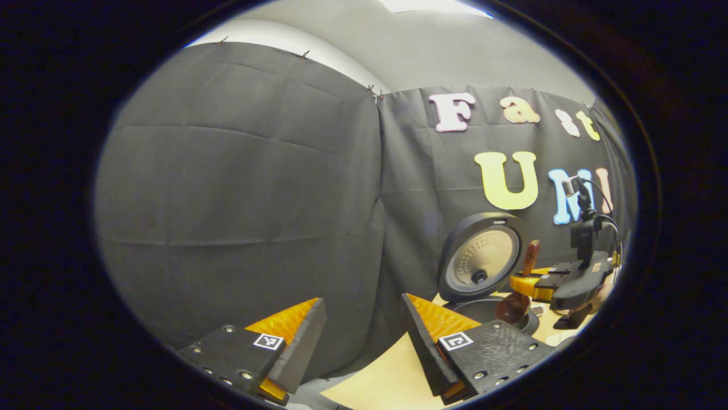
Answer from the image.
What depth does the camera see point x=289, y=124 at?
A: 24.6 in
B: 37.3 in
C: 16.2 in
=> A
Quick one: point x=311, y=281 nearer the lens than point x=215, y=150?
A: Yes
B: No
=> B
Depth estimate for point x=294, y=158, please.
A: 11.8 in
B: 5.4 in
C: 25.6 in
D: 2.5 in
=> C
Where along the depth axis is point x=454, y=284, counting from the camera?
A: 58.6 in
B: 15.6 in
C: 30.2 in
D: 113.7 in
=> B
Which of point x=272, y=278 and point x=232, y=195 is the camera farther from?
A: point x=272, y=278
B: point x=232, y=195
=> A
